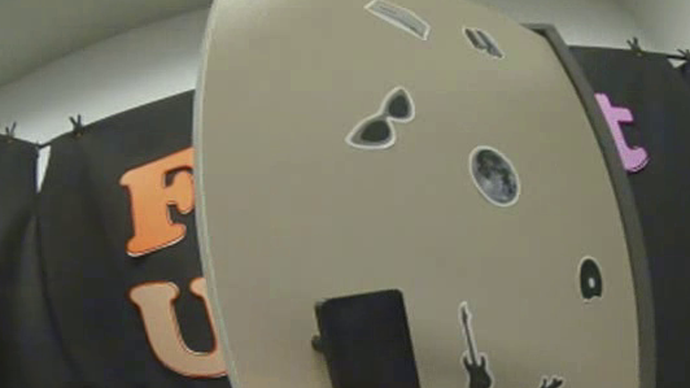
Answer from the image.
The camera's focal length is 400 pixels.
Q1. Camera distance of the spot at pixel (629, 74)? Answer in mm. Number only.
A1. 903

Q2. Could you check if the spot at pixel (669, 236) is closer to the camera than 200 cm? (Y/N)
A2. Y

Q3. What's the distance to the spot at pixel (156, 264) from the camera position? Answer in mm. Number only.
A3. 896

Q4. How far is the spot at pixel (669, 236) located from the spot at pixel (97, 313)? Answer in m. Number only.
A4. 1.509

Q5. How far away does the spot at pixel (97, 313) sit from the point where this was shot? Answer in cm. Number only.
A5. 81.7

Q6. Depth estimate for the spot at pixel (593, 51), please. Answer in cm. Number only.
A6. 95.6

